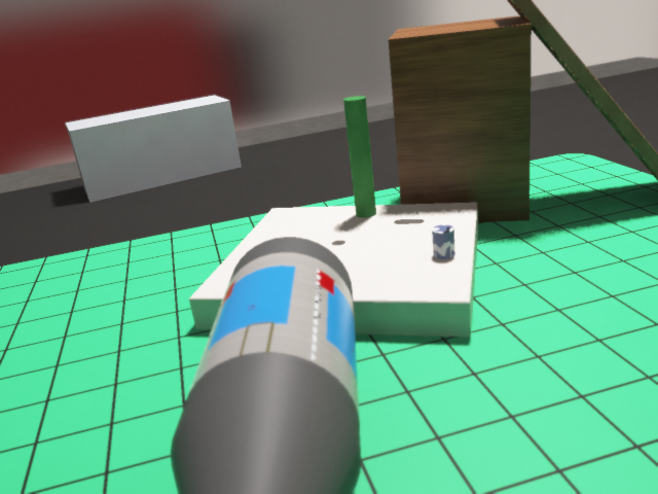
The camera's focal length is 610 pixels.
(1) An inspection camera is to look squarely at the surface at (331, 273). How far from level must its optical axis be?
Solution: 41°.
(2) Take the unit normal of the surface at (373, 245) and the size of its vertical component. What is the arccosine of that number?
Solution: 0°.
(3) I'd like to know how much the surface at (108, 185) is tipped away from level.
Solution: 90°.
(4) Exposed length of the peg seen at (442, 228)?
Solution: 0.012m.
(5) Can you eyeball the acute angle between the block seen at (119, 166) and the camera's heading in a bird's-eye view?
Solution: 67°.
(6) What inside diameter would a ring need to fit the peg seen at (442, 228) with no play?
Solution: 0.010m.
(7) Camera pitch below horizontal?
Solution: 23°.
